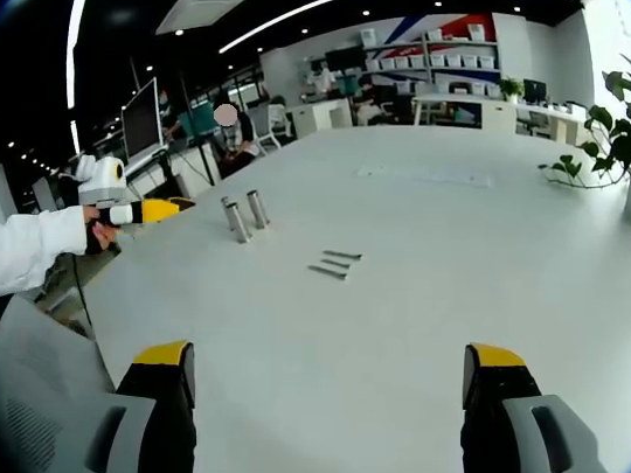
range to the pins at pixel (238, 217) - 38 cm
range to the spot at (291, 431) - 14 cm
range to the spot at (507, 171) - 42 cm
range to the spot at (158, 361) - 6 cm
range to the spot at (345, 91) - 342 cm
